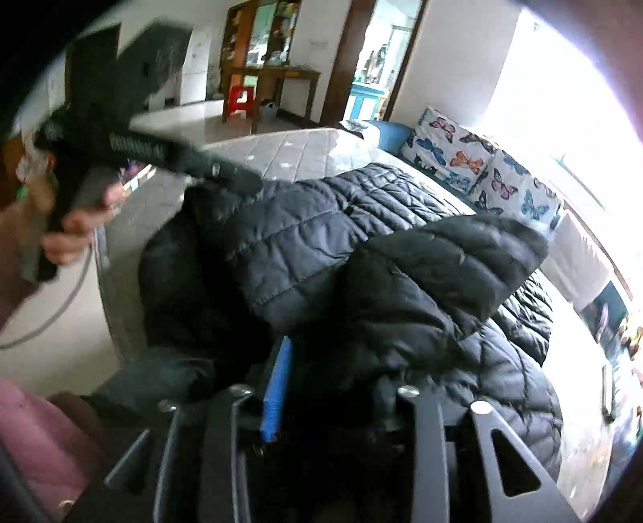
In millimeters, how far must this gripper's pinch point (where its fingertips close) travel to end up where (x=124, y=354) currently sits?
217

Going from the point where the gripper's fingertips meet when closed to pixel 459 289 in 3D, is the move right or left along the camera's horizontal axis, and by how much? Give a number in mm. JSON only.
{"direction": "right", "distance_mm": 80}

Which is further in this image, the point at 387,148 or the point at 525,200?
the point at 387,148

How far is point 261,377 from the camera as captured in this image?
84 millimetres

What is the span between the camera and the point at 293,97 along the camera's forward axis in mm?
2561

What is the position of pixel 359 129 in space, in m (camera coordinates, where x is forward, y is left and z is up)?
(1.281, -0.219, 0.887)

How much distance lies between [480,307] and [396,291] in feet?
0.176

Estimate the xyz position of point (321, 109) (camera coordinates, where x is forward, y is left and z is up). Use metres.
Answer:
(2.465, 0.021, 2.012)

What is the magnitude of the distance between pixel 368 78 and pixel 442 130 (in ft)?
8.362

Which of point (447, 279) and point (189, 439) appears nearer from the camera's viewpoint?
point (189, 439)

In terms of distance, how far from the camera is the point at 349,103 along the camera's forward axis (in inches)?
102.83

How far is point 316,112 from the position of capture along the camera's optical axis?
251.7 centimetres

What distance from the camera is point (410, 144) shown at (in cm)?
158.6

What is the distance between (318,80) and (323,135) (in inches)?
96.54

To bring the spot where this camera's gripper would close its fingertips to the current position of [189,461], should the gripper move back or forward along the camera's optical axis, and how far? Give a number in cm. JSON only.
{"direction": "back", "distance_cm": 8.4}

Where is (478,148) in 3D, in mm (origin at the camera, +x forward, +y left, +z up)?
(1305, -1091, 904)

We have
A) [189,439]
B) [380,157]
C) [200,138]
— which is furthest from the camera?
[200,138]

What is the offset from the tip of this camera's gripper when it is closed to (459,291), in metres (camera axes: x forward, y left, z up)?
(0.001, -0.079, 0.028)

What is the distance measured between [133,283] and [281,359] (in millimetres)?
250

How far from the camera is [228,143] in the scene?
501 mm

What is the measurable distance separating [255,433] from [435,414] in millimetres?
55

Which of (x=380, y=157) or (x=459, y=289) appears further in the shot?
(x=380, y=157)

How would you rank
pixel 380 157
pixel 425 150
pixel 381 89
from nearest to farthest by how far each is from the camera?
pixel 380 157 → pixel 425 150 → pixel 381 89

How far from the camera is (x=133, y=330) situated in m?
0.202

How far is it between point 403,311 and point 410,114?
2.259 meters

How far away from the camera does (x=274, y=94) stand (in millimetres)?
2624

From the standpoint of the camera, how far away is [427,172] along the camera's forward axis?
157.5 centimetres
